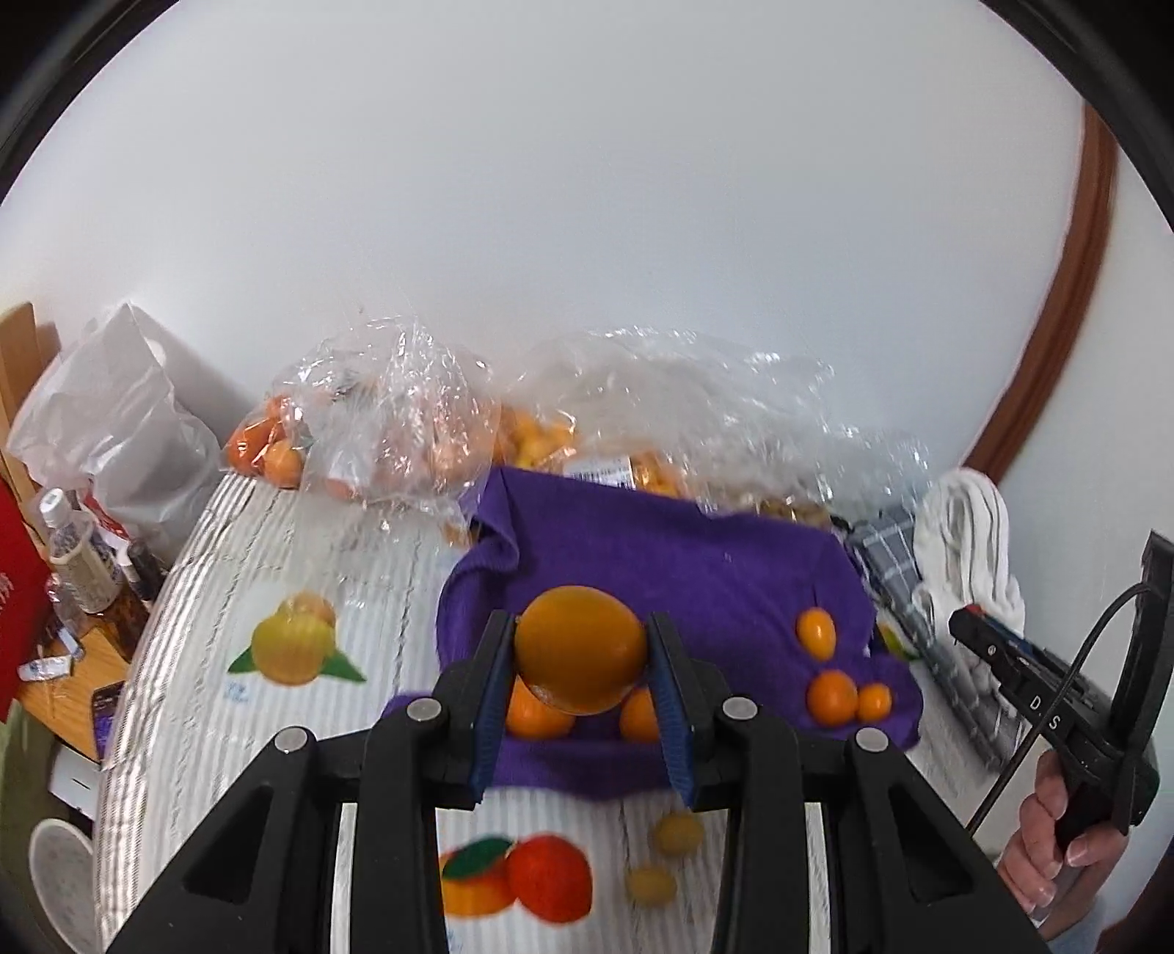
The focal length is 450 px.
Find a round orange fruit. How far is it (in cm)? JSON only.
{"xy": [580, 647], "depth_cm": 10.3}
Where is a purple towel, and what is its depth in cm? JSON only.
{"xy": [735, 581], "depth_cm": 35.2}
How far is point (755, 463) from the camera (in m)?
0.393
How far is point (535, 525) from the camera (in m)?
0.334
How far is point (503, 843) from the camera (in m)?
0.177
